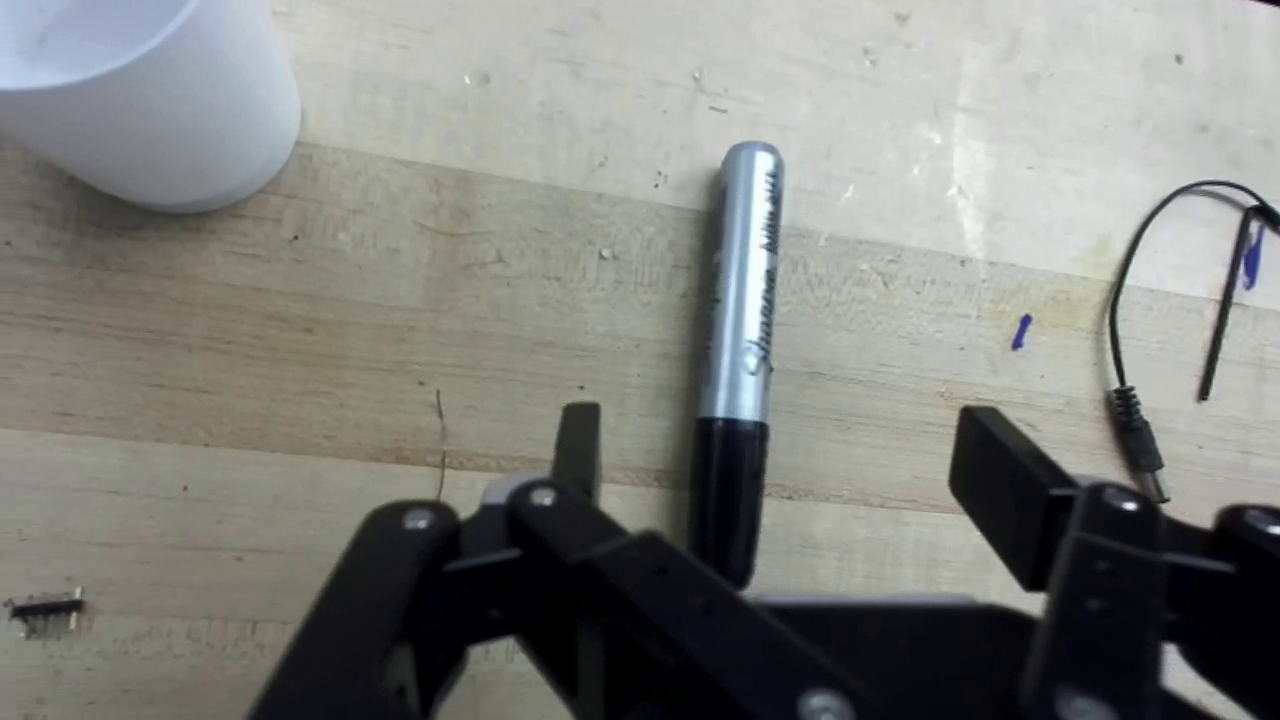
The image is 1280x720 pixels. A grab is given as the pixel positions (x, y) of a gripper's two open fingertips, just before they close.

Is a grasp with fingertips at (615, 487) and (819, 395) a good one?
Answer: Yes

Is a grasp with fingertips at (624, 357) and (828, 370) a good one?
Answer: Yes

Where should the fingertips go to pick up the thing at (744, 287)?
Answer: [[670, 337], [794, 354]]

